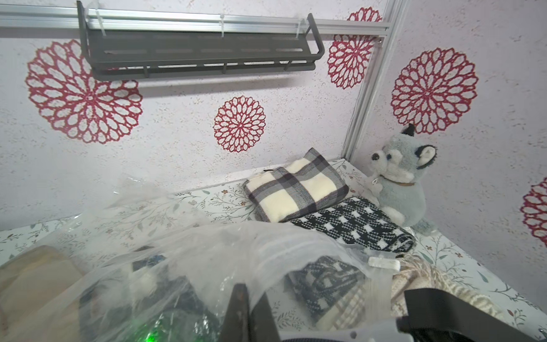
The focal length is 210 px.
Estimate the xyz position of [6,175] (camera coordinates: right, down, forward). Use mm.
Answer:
(-610, 8, 422)

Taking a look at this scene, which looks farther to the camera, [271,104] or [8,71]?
[271,104]

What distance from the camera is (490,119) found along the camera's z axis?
1.695 ft

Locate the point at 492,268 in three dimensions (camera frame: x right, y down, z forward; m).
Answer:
(0.524, 0.219, 0.557)

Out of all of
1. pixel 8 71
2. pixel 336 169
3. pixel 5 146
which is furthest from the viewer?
pixel 336 169

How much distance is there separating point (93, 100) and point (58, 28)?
13.3 cm

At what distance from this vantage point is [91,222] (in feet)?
1.618

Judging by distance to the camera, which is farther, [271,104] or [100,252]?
[271,104]

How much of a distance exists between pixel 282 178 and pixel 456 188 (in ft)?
1.479

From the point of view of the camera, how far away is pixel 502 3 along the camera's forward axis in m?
0.472

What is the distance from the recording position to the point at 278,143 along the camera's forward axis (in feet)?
2.400

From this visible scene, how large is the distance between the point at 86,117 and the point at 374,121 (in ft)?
2.766

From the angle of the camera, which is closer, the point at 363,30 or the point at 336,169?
the point at 363,30

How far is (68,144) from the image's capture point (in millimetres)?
455

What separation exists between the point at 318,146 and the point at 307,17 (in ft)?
1.316

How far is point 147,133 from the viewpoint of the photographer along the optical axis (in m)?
0.525

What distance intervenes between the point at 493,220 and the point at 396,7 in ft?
1.865

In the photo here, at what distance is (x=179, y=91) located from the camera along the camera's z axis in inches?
20.25

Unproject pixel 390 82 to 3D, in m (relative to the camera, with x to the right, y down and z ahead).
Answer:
(0.359, -0.257, 0.696)

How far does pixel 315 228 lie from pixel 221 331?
0.425m

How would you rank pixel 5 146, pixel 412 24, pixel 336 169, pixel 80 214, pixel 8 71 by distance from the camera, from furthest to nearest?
pixel 336 169 → pixel 412 24 → pixel 80 214 → pixel 5 146 → pixel 8 71

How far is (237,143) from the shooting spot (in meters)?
0.662

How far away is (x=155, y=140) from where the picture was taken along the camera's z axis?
0.542 m
